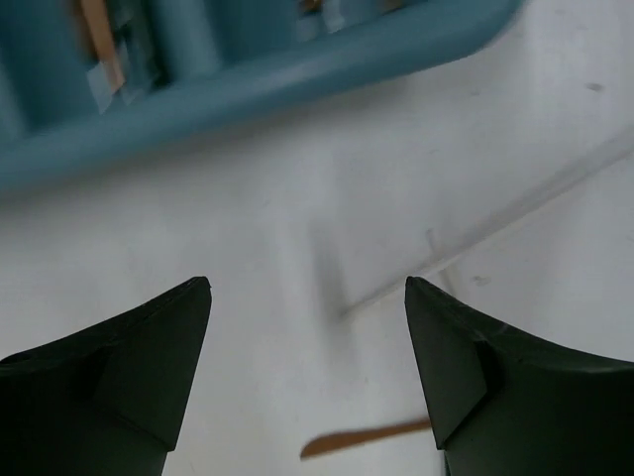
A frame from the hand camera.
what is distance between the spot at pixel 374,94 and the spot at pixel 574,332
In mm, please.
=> 186 millimetres.
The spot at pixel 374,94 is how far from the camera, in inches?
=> 8.5 inches.
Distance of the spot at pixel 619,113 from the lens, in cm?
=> 19.9 centimetres.
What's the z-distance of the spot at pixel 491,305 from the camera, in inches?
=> 9.4 inches.
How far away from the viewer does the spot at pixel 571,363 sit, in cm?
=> 6.6 centimetres.
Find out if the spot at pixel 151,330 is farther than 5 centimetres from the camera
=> Yes.
